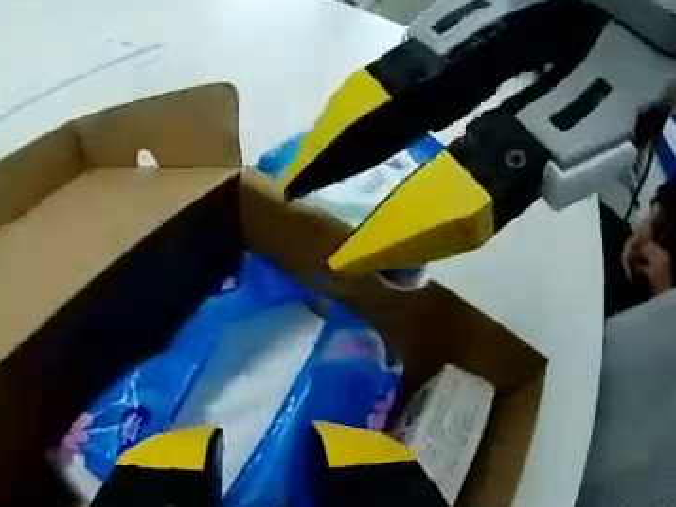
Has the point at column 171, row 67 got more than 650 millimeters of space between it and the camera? nope
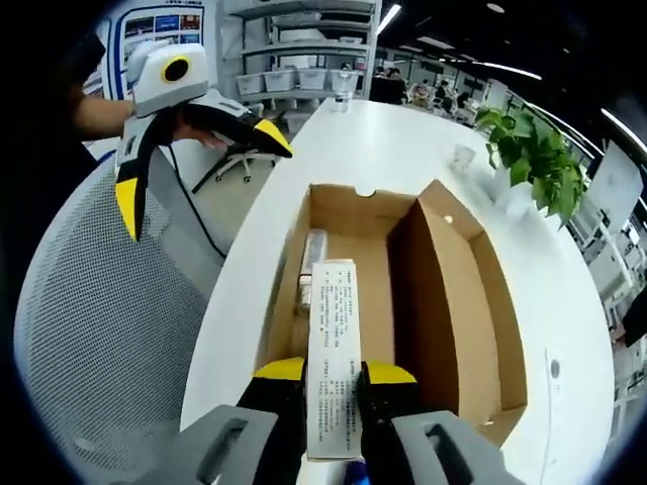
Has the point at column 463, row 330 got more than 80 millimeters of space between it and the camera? yep
